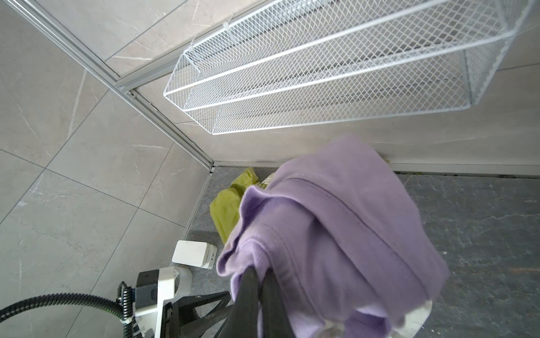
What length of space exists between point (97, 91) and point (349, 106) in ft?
2.28

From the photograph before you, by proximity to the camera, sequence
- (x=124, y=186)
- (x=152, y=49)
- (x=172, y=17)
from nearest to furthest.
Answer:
1. (x=172, y=17)
2. (x=152, y=49)
3. (x=124, y=186)

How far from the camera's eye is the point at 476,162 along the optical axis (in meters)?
0.42

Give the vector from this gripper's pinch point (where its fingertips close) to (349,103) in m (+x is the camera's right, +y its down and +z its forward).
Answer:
(0.190, -0.177, 0.300)

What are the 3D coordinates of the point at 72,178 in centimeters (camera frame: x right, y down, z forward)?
(-51.3, 2.5, 52.2)

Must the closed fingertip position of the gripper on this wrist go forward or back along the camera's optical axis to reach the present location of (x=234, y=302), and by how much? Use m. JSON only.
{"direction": "back", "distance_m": 0.023}

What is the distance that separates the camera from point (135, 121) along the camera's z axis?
25.46 inches

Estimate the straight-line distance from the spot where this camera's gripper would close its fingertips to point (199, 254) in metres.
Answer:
0.56

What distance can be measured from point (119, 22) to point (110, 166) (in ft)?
1.24

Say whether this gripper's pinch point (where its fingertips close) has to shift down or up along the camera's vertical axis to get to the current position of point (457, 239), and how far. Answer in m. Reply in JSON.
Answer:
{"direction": "down", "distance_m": 0.080}

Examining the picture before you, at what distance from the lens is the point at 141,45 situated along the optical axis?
17.59 inches

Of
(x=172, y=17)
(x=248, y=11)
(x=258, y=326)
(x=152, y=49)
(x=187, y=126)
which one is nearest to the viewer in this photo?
(x=258, y=326)

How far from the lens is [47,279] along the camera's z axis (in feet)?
1.60

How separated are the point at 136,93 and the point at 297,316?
73.5 centimetres

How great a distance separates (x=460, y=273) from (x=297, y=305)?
1.500ft

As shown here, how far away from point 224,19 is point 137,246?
2.291ft

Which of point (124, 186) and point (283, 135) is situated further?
point (124, 186)

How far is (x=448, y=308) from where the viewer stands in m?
0.34

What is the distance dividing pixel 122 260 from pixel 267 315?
758 mm

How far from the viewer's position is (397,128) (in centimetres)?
41.3

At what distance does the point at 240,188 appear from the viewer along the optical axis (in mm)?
636

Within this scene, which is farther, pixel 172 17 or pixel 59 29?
pixel 59 29

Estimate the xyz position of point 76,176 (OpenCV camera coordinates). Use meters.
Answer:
(-0.508, 0.020, 0.527)

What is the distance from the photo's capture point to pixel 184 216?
80.9 cm

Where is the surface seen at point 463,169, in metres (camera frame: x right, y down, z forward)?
(0.464, 0.002, 0.429)

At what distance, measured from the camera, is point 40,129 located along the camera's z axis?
0.47m
